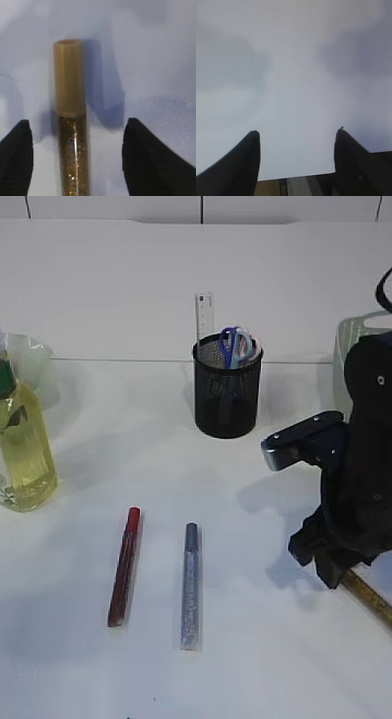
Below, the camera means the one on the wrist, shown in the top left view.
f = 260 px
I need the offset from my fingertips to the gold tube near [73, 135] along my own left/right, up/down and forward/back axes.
2 millimetres left, then 1 millimetre down, then 5 millimetres back.

